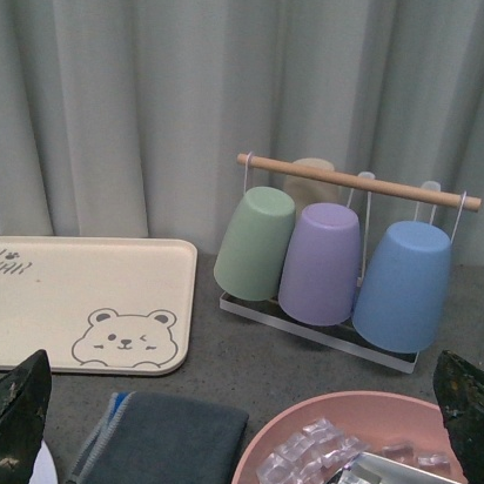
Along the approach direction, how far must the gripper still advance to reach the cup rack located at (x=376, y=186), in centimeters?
roughly 37.3 centimeters
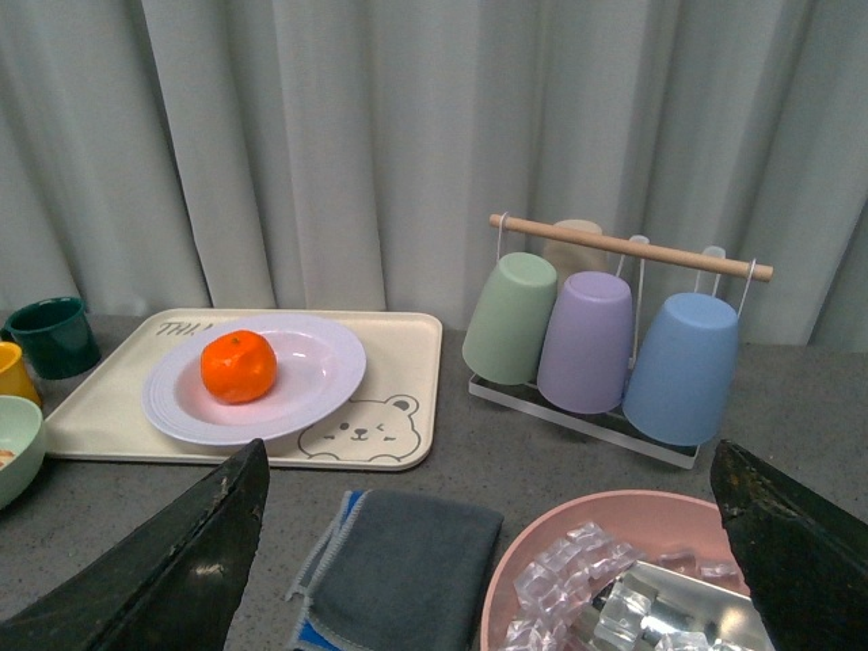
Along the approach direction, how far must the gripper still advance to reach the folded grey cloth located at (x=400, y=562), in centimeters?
roughly 17.4 centimeters
